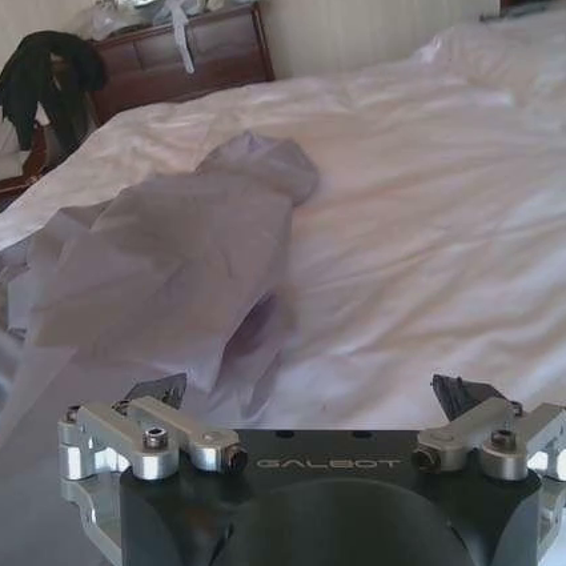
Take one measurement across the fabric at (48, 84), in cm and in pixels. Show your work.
Real span: about 70.6 cm
Edges: (21, 147), (70, 35)
Span in the image = sqrt((70 - 21)^2 + (147 - 35)^2) = 122 px
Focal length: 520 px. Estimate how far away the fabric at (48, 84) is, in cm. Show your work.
Distance from the camera = focal length * real span / span in the image = 520 * 70.6 / 122 = 300.9 cm
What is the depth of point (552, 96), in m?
0.848
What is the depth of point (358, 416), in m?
0.376
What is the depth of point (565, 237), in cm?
50.6
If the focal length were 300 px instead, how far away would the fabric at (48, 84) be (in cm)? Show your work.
Distance from the camera = focal length * real span / span in the image = 300 * 70.6 / 122 = 173.6 cm
